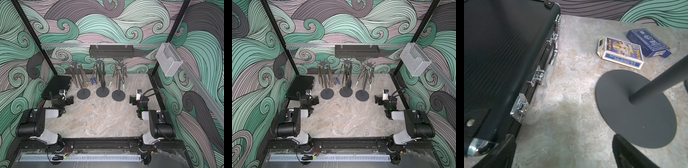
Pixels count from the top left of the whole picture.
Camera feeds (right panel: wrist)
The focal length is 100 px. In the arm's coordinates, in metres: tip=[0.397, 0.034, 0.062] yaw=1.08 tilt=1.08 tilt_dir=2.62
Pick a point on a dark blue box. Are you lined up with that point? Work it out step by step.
Dark blue box: at (648, 42)
Where the gripper would land, going straight down: (561, 143)
Gap right in the image ≈ 0.224 m
Gap up in the image ≈ 0.214 m
Image right, in the arm's axes = (cos(yaw), sin(yaw)) = (cos(1.08), sin(1.08)) = (0.471, 0.882)
Image up, in the arm's axes = (-sin(yaw), cos(yaw)) = (-0.882, 0.471)
Move = gap right · image right + gap up · image up = 0.224 · (0.471, 0.882) + 0.214 · (-0.882, 0.471) = (-0.083, 0.298) m
Goal = tip + move = (0.397, 0.034) + (-0.083, 0.298) = (0.314, 0.332) m
Length of the move = √((-0.083)² + 0.298²) = 0.309 m
Lined up (within 0.02 m)? 0.309 ≥ 0.02, so no
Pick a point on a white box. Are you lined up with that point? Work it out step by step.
White box: at (621, 53)
Where the gripper would land, going straight down: (561, 143)
Gap right in the image ≈ 0.135 m
Gap up in the image ≈ 0.170 m
Image right, in the arm's axes = (cos(yaw), sin(yaw)) = (cos(1.08), sin(1.08)) = (0.471, 0.882)
Image up, in the arm's axes = (-sin(yaw), cos(yaw)) = (-0.882, 0.471)
Move = gap right · image right + gap up · image up = 0.135 · (0.471, 0.882) + 0.170 · (-0.882, 0.471) = (-0.086, 0.199) m
Goal = tip + move = (0.397, 0.034) + (-0.086, 0.199) = (0.311, 0.233) m
Length of the move = √((-0.086)² + 0.199²) = 0.217 m
Lined up (within 0.02 m)? 0.217 ≥ 0.02, so no
